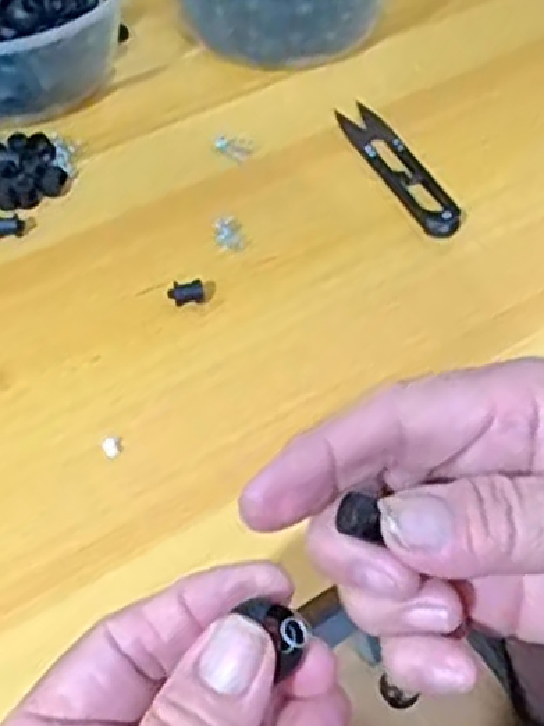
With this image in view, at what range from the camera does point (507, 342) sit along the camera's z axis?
0.374 metres

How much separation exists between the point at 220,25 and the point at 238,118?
5.9cm

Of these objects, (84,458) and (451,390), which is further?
(84,458)

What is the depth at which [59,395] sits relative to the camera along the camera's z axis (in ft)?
1.187

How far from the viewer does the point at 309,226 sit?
42.1 cm

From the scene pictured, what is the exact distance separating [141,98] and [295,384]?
19.4cm

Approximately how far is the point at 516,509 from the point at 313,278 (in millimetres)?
218

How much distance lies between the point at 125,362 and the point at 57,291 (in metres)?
0.049

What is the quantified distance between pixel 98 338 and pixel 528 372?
0.681ft

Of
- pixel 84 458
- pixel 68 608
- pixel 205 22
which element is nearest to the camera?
pixel 68 608

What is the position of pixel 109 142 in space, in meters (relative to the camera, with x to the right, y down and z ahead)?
(-0.075, -0.102, 0.454)

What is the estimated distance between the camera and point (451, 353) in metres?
0.373

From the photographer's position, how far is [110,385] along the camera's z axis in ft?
1.196

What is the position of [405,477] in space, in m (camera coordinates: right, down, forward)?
(0.031, 0.027, 0.222)

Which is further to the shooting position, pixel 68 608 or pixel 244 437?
pixel 244 437

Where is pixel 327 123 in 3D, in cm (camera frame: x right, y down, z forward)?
(2.7, -11.5, 46.6)

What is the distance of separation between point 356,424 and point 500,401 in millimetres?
34

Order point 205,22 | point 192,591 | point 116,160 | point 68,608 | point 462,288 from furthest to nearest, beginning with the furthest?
point 205,22 > point 116,160 > point 462,288 > point 68,608 > point 192,591

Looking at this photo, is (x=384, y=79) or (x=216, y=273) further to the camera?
(x=384, y=79)

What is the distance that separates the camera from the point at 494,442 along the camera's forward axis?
0.215 metres

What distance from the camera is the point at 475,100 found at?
47.8 centimetres

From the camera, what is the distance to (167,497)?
1.077ft

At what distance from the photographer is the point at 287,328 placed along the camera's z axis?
1.261 feet
